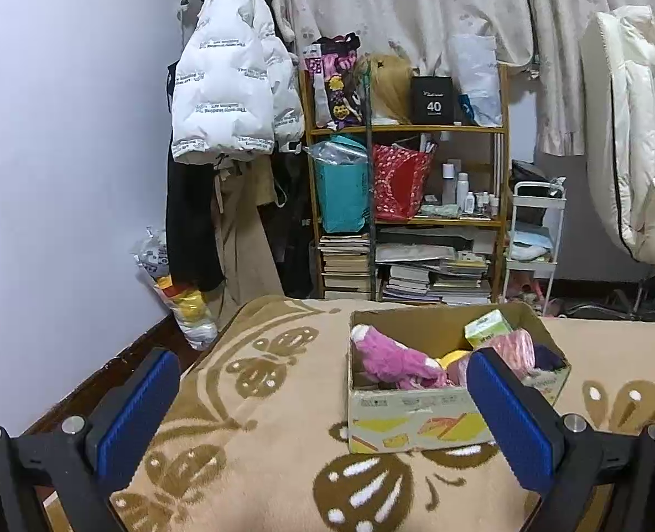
Measure how far the spot at pixel (289,476) and the spot at pixel (51,230) are from each other. [centimetres] Roughly is fine. Just the number. Answer: 101
Under 76 cm from the camera, the spot at pixel (222,187)? Return a boolean. Answer: false
What's the z-distance of the spot at pixel (543,162) from the camera in centimetres? Roughly is fine. Just the number. Answer: 117
